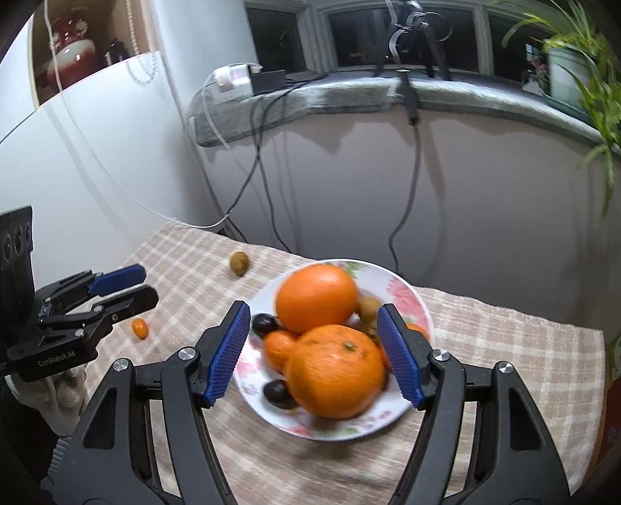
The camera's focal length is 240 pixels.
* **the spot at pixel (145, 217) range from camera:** 43.9 cm
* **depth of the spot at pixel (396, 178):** 32.8 cm
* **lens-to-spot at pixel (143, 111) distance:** 35.4 cm
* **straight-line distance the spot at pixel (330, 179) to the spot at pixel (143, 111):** 43.0 cm
